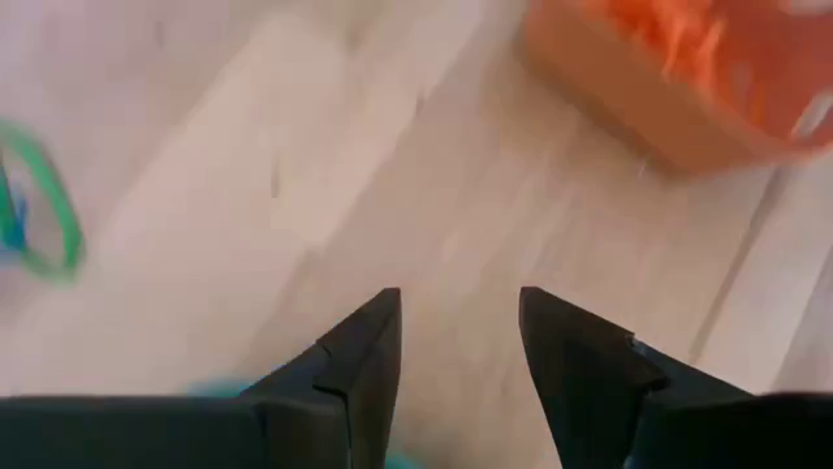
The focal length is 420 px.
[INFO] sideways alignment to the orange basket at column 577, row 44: Right by 2.5 inches
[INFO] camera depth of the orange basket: 7.8 inches
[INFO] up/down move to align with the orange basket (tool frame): Up by 2.9 inches
